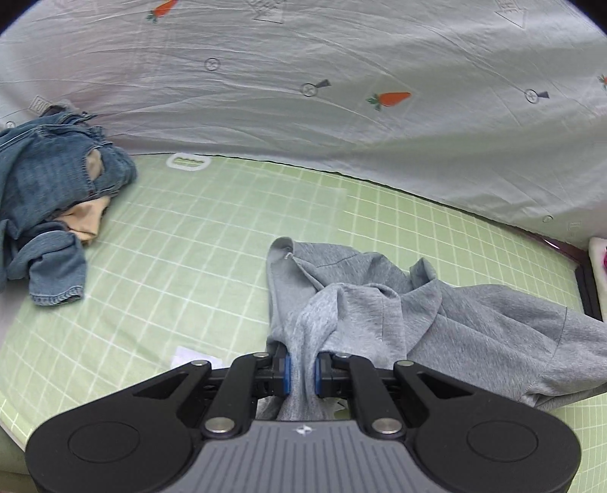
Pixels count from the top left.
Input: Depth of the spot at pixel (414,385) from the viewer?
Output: Around 3.0 inches.
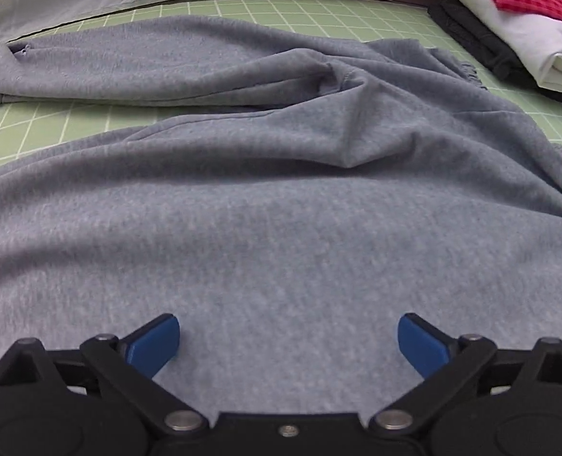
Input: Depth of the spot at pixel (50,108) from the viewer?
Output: Around 10.0 inches.
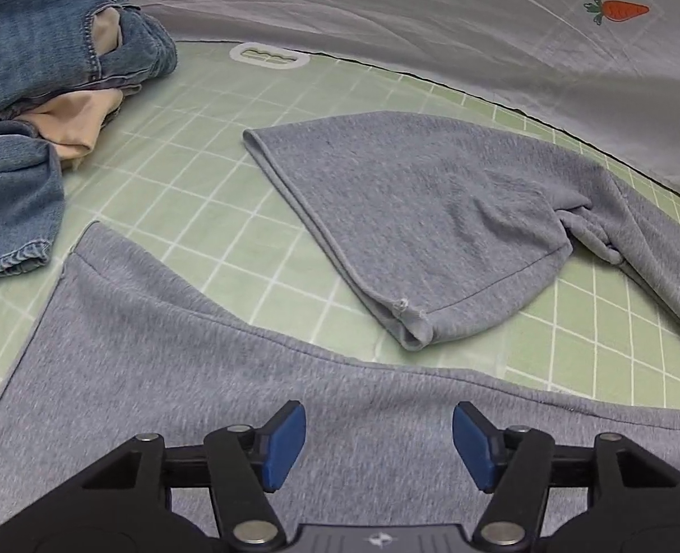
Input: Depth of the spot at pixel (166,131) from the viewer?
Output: Around 13.5 inches.
